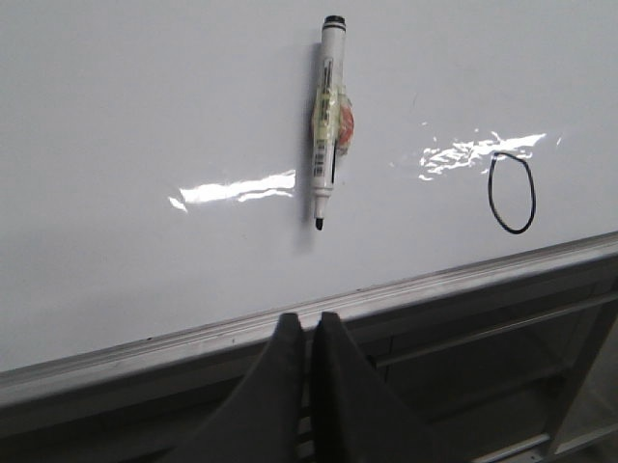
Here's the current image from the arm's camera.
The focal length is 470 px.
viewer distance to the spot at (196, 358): 29.0 cm.
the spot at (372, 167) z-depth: 33.0 cm.
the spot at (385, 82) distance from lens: 33.3 cm.
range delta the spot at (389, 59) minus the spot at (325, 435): 24.8 cm.
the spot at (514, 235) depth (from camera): 36.6 cm.
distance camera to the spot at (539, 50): 36.5 cm.
